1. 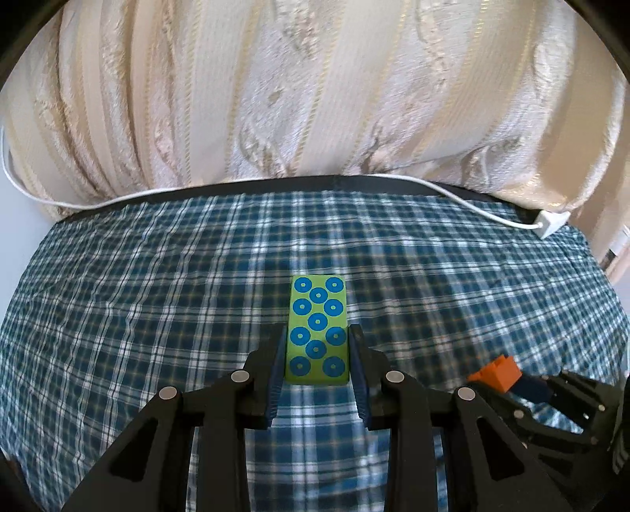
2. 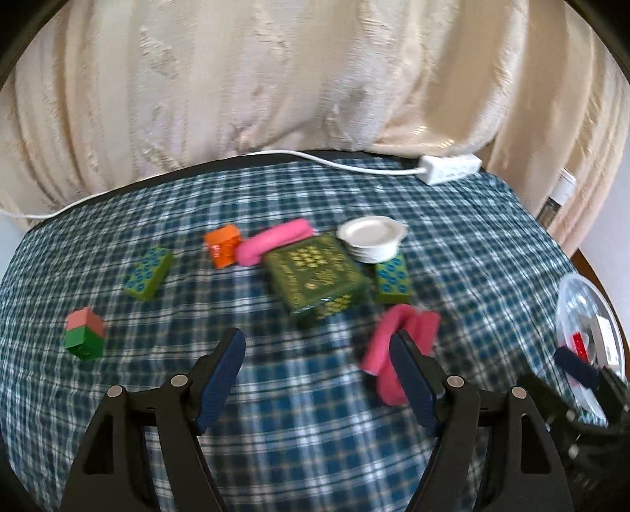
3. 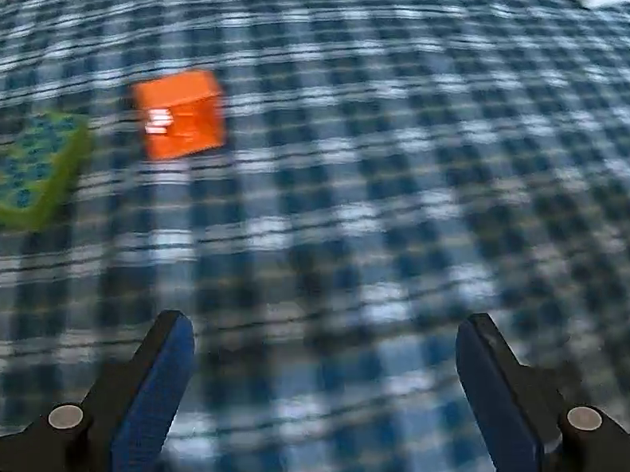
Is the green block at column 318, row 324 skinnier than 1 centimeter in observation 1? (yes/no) No.
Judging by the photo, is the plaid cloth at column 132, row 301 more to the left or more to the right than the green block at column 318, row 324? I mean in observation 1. Left.
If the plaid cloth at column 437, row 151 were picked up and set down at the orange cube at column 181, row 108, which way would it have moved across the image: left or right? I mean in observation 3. Left.
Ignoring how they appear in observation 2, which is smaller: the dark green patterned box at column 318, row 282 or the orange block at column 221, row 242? The orange block.
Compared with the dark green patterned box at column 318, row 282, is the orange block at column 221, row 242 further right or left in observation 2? Left.
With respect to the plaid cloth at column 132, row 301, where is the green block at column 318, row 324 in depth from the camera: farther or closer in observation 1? Closer.
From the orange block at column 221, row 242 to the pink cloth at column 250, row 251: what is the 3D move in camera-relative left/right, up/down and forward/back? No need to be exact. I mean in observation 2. Right by 3 centimeters / down by 1 centimeter / back by 1 centimeter.
